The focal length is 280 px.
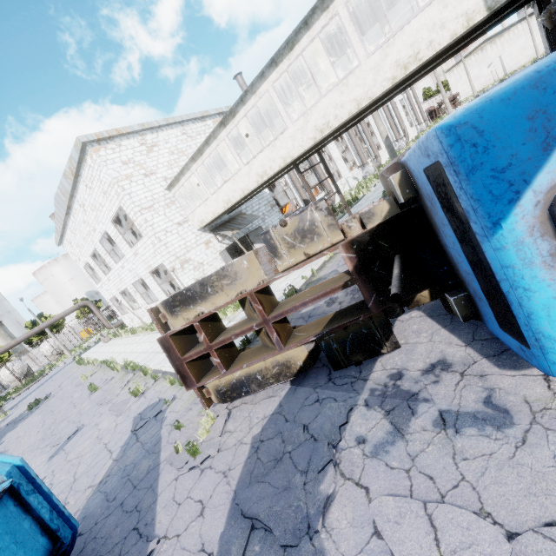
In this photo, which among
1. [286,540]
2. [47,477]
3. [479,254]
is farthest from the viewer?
[47,477]

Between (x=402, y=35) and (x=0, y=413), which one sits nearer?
(x=402, y=35)

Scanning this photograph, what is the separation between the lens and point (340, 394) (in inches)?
196

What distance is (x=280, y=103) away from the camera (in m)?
10.3

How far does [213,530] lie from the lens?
13.2 feet

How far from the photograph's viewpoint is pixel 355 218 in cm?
497

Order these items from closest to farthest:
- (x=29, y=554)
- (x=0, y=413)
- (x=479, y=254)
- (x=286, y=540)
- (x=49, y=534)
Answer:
(x=286, y=540), (x=479, y=254), (x=29, y=554), (x=49, y=534), (x=0, y=413)

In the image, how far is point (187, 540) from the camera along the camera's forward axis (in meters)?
4.10

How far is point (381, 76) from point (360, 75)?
2.20 feet

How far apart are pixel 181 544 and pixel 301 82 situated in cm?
1573

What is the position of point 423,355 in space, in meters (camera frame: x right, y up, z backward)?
(2.48, -1.32, -4.73)

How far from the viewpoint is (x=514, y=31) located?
184 feet

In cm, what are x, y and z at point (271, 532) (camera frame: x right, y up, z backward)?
(-8, -325, -355)

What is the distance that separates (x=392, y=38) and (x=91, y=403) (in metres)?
18.2

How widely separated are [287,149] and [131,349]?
56.4 feet

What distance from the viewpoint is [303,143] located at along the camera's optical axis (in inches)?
416

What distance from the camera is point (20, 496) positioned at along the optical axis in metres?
4.38

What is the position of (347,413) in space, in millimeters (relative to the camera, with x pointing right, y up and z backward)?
(1122, -2168, -4461)

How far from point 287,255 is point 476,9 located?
737 centimetres

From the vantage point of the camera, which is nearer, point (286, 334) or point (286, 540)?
point (286, 540)

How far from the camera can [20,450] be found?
1289cm

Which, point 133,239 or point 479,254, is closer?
point 479,254

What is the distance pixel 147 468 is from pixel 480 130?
8175 mm
